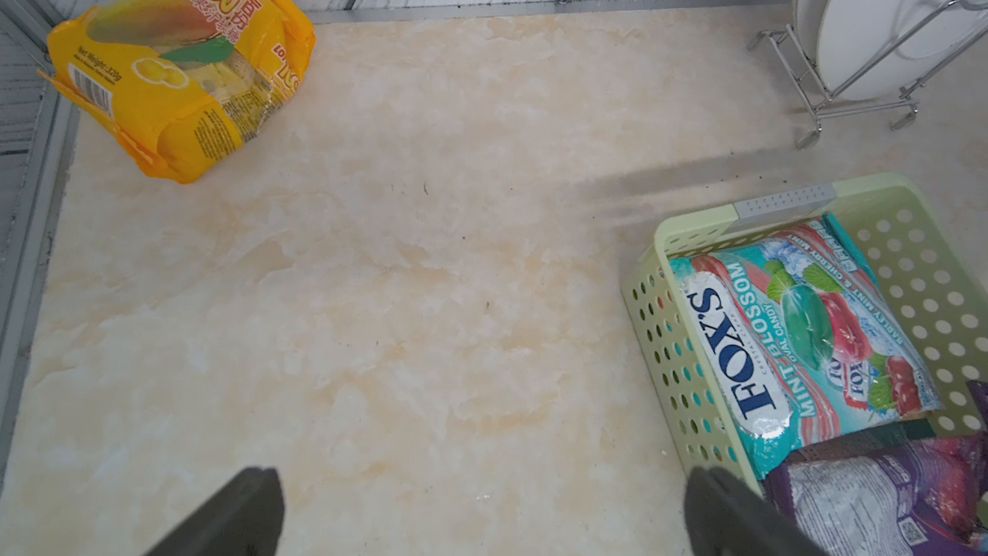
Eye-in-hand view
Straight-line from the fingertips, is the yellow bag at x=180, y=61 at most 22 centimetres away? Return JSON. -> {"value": false}
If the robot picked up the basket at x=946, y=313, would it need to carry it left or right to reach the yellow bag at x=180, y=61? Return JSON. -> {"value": "left"}
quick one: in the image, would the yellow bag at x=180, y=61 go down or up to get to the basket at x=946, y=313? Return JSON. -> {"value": "down"}
